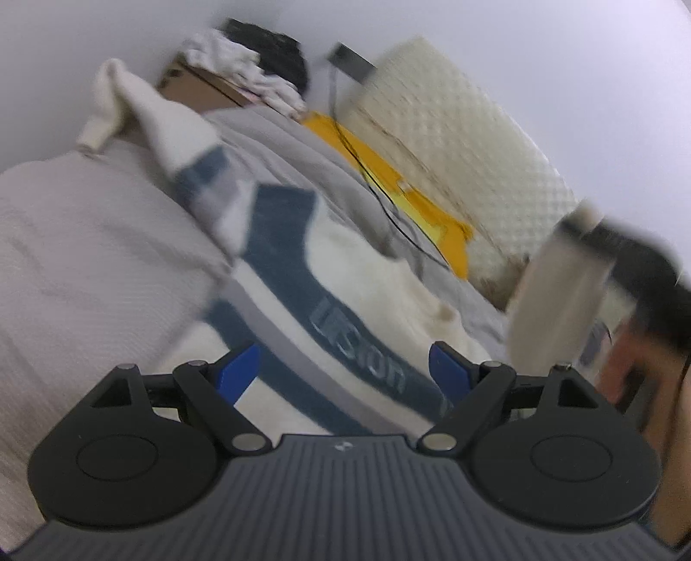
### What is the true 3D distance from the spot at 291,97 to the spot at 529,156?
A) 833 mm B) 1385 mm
A)

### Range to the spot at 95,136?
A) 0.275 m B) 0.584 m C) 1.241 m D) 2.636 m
A)

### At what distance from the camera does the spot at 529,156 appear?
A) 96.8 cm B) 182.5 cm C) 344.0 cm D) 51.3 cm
A)

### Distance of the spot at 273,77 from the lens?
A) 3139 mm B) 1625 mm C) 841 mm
C)

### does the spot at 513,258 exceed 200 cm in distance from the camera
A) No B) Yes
A)

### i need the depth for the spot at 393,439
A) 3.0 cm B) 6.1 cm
B)

